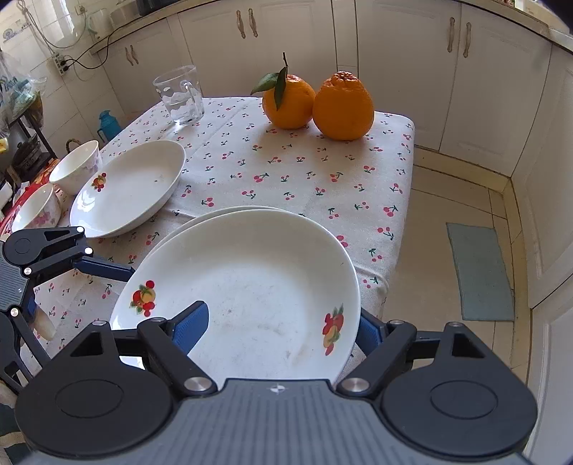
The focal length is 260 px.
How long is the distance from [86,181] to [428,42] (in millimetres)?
1080

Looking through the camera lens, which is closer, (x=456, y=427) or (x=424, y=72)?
(x=456, y=427)

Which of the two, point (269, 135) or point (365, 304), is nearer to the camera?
point (365, 304)

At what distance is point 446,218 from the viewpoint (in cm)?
88.1

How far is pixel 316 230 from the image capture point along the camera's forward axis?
155mm

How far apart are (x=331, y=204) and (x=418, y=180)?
3.136ft

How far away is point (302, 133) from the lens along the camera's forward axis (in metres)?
0.355

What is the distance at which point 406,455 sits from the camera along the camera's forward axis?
0.033 m

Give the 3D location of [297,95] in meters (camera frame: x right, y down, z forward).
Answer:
(0.026, -0.198, 0.313)

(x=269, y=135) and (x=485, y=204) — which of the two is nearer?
(x=269, y=135)

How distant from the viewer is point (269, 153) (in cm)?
33.5

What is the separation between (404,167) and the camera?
0.957 feet

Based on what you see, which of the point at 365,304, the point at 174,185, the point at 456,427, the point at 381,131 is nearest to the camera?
the point at 456,427

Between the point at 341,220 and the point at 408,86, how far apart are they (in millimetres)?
922

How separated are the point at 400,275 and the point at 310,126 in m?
0.618

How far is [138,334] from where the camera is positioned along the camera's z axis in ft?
0.284

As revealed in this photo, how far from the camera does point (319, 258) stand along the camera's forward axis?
15.2cm

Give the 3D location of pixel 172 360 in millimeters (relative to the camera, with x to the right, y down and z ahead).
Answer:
(-30, 32, 67)

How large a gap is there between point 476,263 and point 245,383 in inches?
39.06

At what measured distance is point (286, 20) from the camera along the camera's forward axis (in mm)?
778

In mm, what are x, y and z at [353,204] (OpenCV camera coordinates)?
(78, -42, 263)

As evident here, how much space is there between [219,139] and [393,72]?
0.839 meters

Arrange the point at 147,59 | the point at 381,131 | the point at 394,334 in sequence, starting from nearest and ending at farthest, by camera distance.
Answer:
the point at 394,334, the point at 381,131, the point at 147,59
